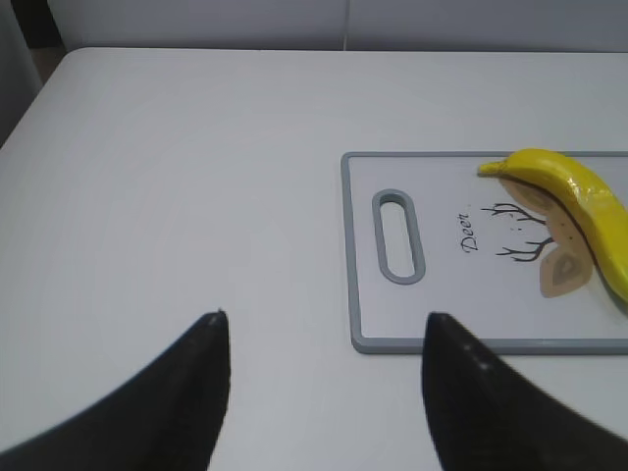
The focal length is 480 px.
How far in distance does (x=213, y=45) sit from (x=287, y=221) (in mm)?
362

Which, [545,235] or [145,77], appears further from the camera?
[145,77]

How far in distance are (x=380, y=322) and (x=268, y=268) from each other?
0.361 feet

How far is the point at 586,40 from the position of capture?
0.665 metres

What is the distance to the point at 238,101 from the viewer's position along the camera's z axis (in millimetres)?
600

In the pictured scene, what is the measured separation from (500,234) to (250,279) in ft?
0.761

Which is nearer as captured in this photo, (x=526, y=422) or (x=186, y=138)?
(x=526, y=422)

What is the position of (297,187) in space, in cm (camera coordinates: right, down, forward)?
(-1.9, -3.5, 49.7)

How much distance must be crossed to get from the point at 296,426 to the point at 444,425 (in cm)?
25.1

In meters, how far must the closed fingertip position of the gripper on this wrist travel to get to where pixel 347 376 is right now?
0.257

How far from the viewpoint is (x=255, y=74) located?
0.642 metres

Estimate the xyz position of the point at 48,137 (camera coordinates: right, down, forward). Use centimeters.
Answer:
(-30.8, -9.6, 55.9)

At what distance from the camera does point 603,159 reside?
510mm

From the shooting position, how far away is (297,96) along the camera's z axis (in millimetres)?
605

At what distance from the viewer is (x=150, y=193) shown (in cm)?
49.5

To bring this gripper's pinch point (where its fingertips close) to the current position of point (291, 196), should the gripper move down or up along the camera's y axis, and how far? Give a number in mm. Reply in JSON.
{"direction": "up", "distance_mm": 58}

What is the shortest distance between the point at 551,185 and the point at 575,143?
0.341 feet

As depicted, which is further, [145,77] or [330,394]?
[145,77]

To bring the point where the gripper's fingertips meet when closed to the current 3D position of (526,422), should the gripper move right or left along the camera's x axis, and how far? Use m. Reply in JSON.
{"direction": "right", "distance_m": 0.032}

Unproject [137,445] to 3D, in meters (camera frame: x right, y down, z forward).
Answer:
(-0.030, 0.037, 0.081)

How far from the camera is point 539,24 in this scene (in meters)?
0.652

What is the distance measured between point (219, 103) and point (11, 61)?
0.995 ft

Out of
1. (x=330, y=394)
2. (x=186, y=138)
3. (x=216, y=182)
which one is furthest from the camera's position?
(x=186, y=138)

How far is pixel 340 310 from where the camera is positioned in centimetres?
39.9

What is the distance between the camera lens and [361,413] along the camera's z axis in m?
0.344

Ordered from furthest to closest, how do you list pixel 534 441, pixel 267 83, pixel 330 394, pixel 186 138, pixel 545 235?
pixel 267 83 > pixel 186 138 > pixel 545 235 > pixel 330 394 > pixel 534 441

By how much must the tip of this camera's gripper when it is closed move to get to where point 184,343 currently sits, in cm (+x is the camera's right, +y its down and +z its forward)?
(-3.0, -0.6, -1.6)
